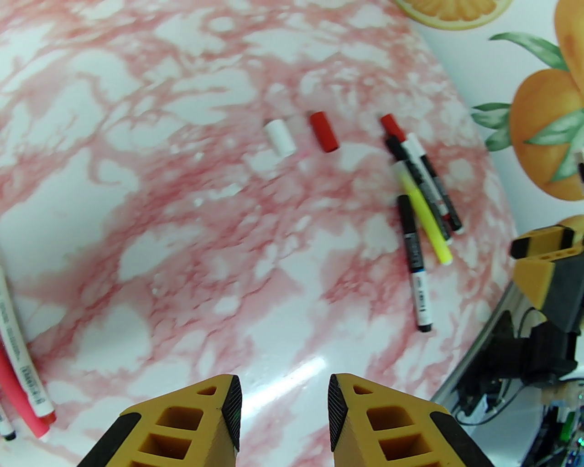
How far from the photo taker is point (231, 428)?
77 mm

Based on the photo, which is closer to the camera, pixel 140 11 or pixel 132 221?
pixel 132 221

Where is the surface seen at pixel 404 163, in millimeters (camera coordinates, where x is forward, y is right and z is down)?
(319, 135, -80)

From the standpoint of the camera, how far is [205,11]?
25.9 centimetres

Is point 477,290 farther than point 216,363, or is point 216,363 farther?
point 477,290

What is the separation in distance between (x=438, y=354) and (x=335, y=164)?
24.1cm

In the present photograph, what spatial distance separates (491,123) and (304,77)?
0.47 meters

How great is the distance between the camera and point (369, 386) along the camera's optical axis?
0.257 feet

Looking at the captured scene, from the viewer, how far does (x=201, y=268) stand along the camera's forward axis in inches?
8.12

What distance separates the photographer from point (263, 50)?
0.28m

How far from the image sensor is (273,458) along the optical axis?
19.3cm

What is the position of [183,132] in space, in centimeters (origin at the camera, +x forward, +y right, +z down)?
(22.1, -7.7, -7.9)

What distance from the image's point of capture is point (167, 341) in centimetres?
18.4

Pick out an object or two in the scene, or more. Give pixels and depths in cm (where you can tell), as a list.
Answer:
- pink-barrelled pen [18, 392]
- stubby white plastic cap [279, 137]: 24.6 cm
- stubby red plastic cap [324, 132]: 27.1 cm
- glossy pink-and-white marbled tabletop [136, 228]: 19.1 cm
- white printed pen [18, 347]

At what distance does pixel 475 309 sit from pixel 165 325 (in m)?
0.38

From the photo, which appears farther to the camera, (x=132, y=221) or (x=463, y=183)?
(x=463, y=183)

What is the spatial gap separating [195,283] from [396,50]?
47.5 centimetres

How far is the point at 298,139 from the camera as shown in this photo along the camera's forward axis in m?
0.27
